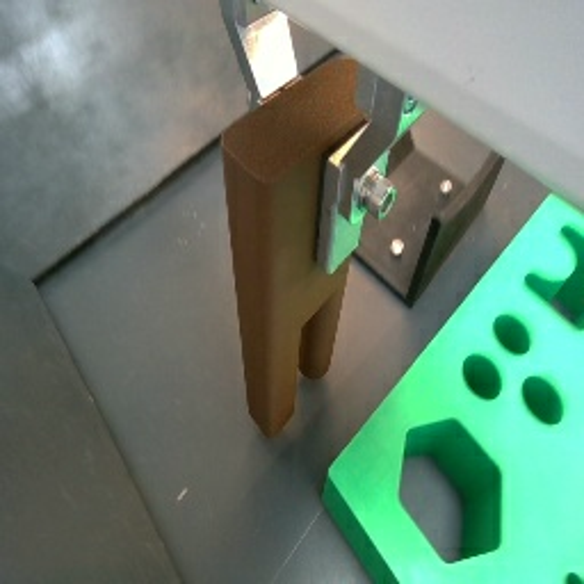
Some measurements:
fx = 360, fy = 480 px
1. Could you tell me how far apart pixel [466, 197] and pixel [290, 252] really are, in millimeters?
About 173 mm.
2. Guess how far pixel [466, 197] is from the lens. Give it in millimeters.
That's 250 mm.
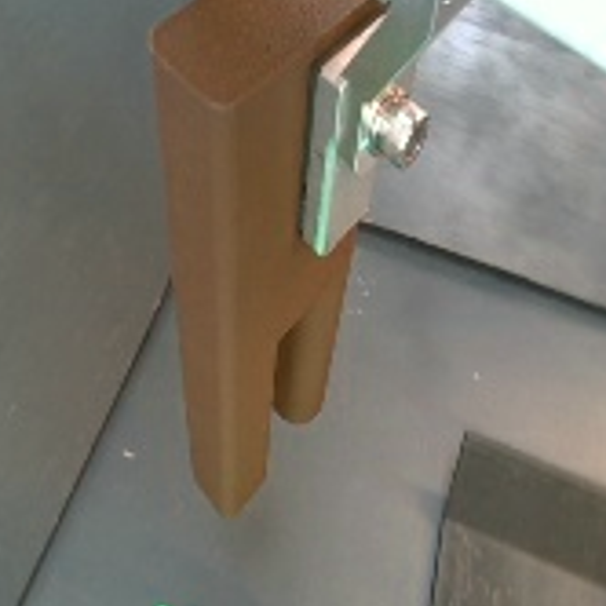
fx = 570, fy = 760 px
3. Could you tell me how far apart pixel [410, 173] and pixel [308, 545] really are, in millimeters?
About 211 mm.
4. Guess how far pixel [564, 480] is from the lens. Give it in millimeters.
That's 321 mm.
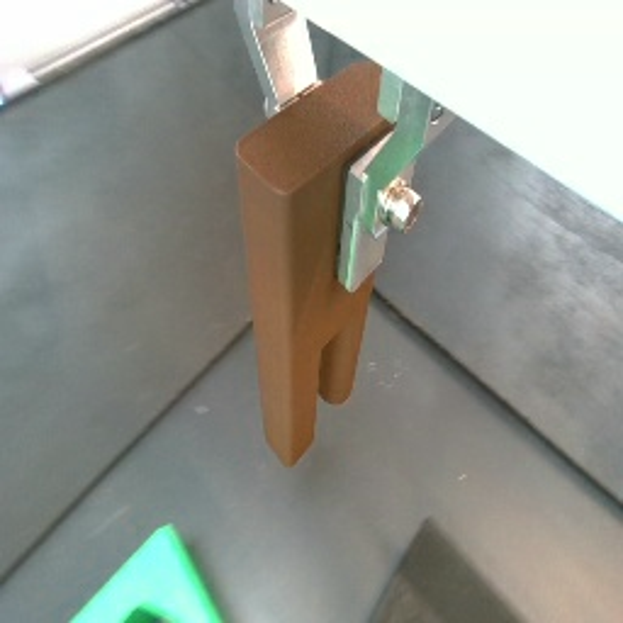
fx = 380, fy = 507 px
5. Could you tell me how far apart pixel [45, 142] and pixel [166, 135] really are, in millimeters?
About 91 mm.
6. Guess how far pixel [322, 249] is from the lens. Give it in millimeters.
That's 145 mm.
